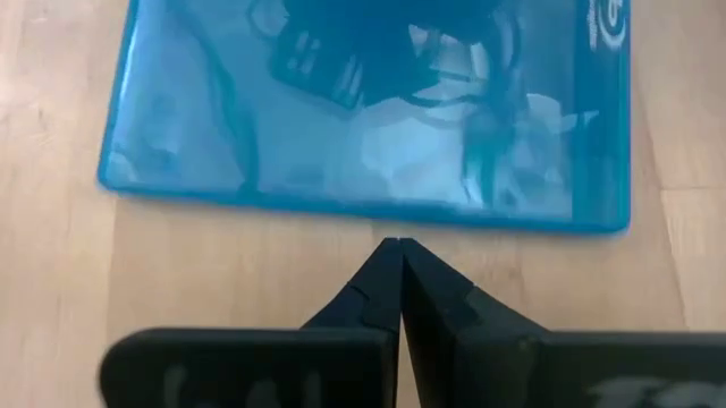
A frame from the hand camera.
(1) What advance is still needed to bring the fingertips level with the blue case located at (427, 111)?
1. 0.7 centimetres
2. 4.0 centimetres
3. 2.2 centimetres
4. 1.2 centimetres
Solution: 2
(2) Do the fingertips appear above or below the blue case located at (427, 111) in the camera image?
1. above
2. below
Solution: 2
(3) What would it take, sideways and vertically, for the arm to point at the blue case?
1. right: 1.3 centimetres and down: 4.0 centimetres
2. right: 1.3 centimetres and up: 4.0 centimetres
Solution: 2
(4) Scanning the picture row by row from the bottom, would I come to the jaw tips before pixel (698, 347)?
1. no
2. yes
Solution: 1
